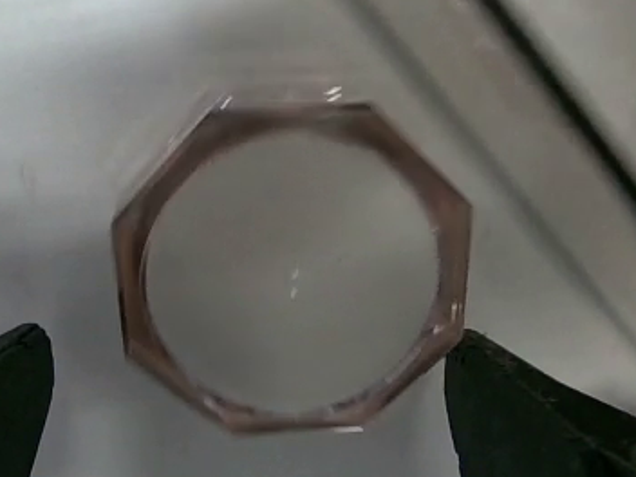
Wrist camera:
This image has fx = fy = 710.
The spot at pixel x=327, y=239 sits 15.5cm from the camera.
The depth of the spot at pixel x=400, y=452 is 17.5cm.
Seen from the camera, the spot at pixel x=264, y=367 lies at a depth of 16.3cm.
In camera coordinates, the spot at pixel x=233, y=237 has a depth of 15.2cm.
The z-distance from the camera to the spot at pixel x=47, y=373 is 14.4cm.
The distance from the camera to the spot at pixel x=302, y=35 is 14.1cm.
